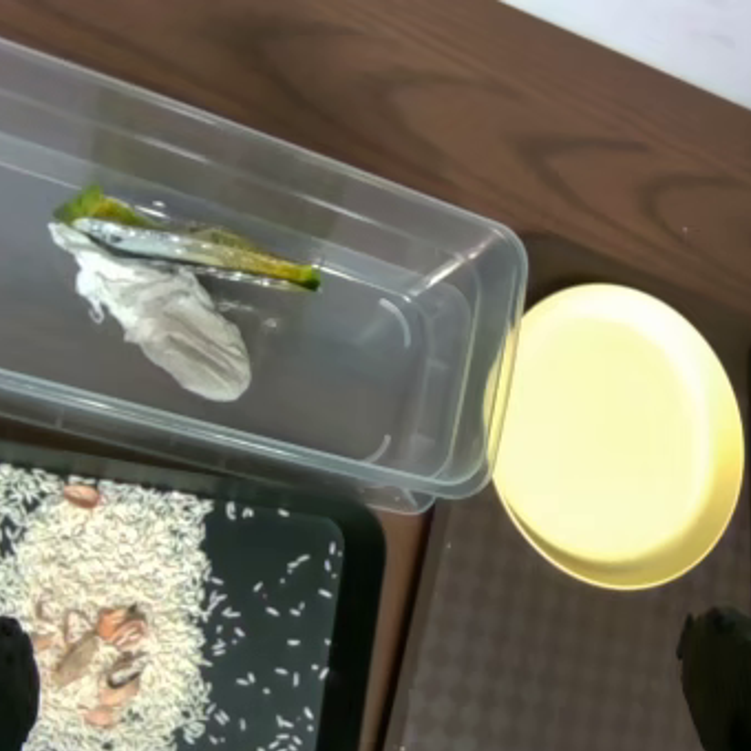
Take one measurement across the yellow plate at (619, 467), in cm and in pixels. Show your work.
Physical size ≈ 18.4 cm
Opposite edges: (598, 583), (651, 298)
Size in pixels = √((651 - 598)² + (583 - 298)²) = 290 px
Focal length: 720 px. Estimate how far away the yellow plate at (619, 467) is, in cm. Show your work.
Distance = focal length · physical size / size in pixels = 720 · 18.4 / 290 = 45.7 cm
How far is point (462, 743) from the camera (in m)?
0.394
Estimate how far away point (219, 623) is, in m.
0.366
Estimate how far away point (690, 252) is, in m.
0.502
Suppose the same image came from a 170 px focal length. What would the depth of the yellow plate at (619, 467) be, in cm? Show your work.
Distance = focal length · physical size / size in pixels = 170 · 18.4 / 290 = 10.8 cm
